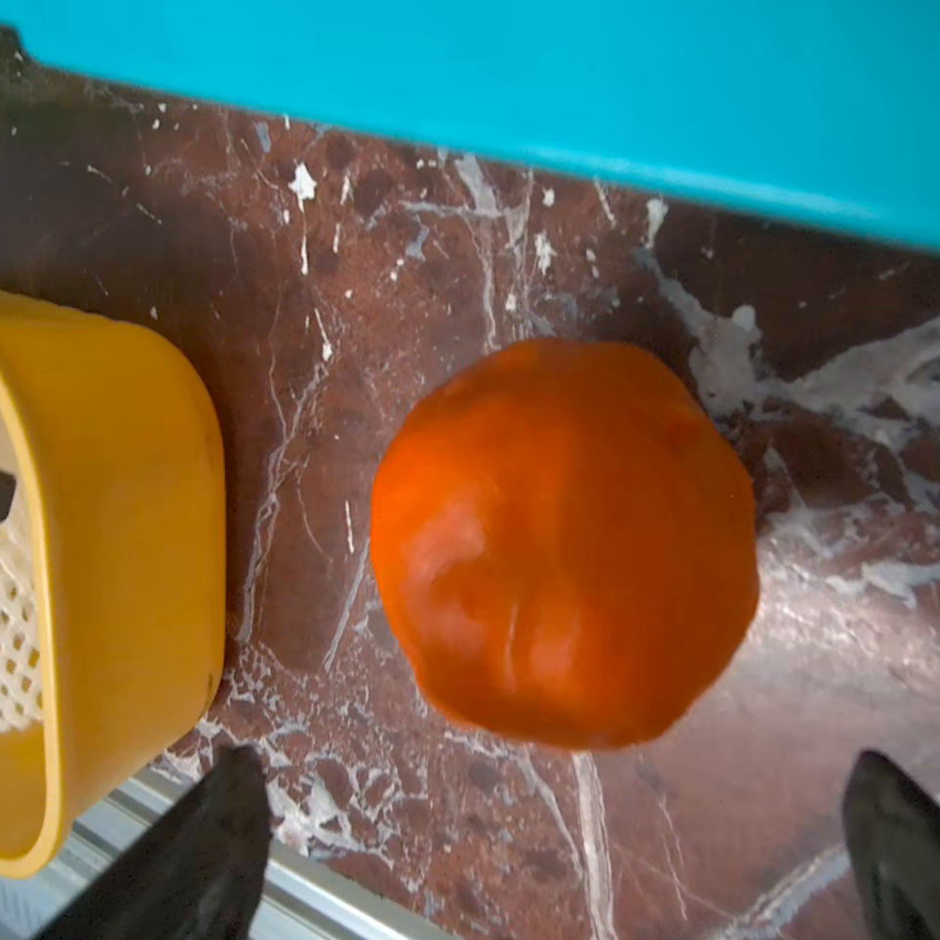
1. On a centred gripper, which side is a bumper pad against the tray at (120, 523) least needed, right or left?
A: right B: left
A
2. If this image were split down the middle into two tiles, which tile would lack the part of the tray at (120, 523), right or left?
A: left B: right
B
